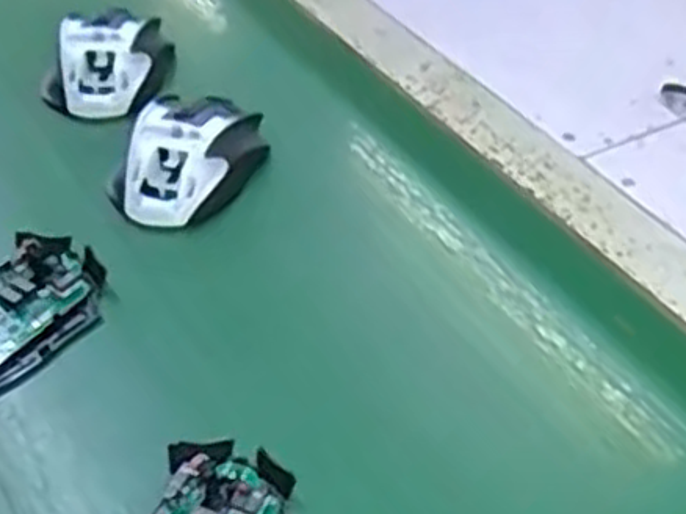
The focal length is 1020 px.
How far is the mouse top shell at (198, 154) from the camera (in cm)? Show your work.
Edges: (125, 157), (268, 157)
True size ≈ 8.5 cm
Size in pixels = 268 - 125 = 143 px
Depth = focal length * true size / size in pixels = 1020 * 8.5 / 143 = 60.6 cm
